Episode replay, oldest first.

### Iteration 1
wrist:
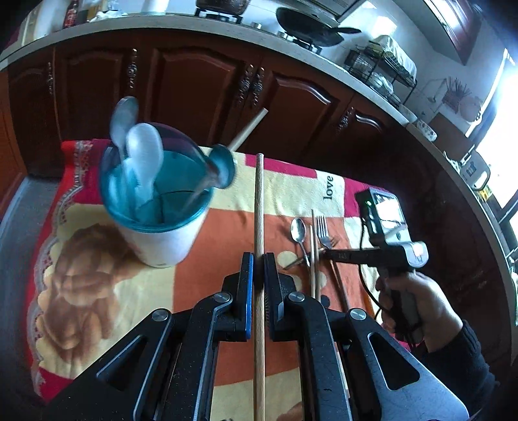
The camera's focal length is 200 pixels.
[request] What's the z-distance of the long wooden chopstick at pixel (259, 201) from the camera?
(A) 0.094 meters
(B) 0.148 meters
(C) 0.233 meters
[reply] (B)

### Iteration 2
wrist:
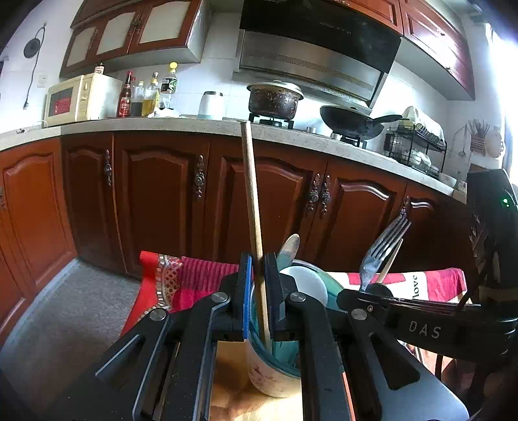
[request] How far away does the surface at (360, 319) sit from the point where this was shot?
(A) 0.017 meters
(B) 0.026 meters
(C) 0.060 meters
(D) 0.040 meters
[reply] (C)
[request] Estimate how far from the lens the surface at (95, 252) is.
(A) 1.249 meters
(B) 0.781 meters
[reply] (B)
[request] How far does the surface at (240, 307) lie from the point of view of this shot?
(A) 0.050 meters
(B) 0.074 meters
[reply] (B)
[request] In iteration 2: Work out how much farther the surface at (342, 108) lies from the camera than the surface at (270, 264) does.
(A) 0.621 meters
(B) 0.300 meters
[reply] (A)
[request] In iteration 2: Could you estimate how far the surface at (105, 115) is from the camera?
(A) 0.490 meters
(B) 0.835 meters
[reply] (B)
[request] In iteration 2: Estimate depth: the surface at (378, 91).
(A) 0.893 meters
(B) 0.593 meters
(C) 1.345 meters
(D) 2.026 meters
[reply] (A)
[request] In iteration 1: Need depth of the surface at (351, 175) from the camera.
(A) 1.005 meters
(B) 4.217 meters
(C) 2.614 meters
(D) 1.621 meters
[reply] (A)
